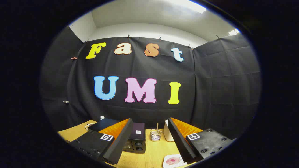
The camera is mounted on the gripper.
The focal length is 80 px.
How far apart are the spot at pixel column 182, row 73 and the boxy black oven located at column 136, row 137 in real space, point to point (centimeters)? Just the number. 101.3
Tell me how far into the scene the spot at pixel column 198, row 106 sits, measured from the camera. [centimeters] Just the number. 91.3
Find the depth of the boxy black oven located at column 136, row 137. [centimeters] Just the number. 28.7
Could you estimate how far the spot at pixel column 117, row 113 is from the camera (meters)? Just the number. 0.780
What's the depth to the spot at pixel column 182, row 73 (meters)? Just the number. 1.005
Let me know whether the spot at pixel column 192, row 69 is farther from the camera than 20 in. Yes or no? Yes
